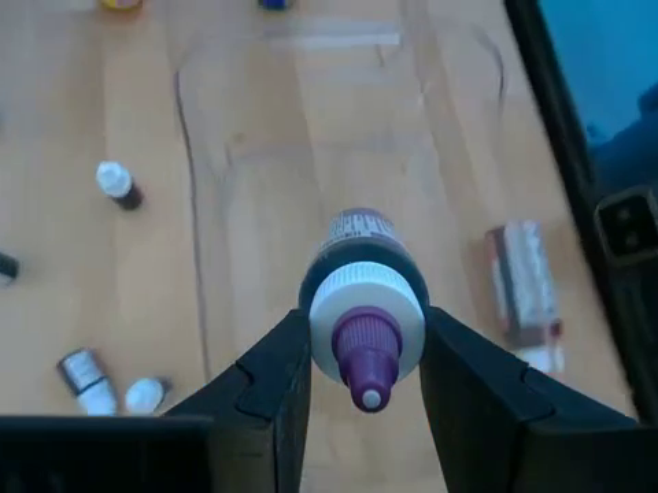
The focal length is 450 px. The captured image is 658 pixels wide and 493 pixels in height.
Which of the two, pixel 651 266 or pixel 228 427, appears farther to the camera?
pixel 651 266

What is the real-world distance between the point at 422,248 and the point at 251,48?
0.202m

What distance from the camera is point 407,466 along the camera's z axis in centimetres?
27.6

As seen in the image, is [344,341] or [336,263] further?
[336,263]

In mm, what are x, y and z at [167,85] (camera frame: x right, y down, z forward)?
(-120, -119, 324)

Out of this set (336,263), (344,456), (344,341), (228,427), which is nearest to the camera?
(228,427)

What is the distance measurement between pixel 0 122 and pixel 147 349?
193 mm

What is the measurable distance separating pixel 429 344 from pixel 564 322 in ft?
0.890

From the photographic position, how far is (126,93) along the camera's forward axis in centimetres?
31.8

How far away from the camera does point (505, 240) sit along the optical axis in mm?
293

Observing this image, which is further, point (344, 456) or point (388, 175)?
point (388, 175)

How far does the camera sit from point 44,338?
0.266 meters

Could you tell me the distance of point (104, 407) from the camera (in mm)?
248

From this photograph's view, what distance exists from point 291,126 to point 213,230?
9.8 centimetres

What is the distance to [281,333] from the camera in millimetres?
89

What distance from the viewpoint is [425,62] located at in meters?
0.362

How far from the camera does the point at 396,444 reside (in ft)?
0.914

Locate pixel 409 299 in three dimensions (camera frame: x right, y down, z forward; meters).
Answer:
(0.018, 0.012, 0.098)

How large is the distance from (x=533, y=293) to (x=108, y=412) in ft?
0.874

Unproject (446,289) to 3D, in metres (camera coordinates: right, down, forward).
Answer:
(0.081, 0.030, 0.311)

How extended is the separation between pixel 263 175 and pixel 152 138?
8.4 cm

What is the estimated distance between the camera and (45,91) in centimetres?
31.0

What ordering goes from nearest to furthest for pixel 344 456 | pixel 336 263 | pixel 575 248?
pixel 336 263 < pixel 344 456 < pixel 575 248
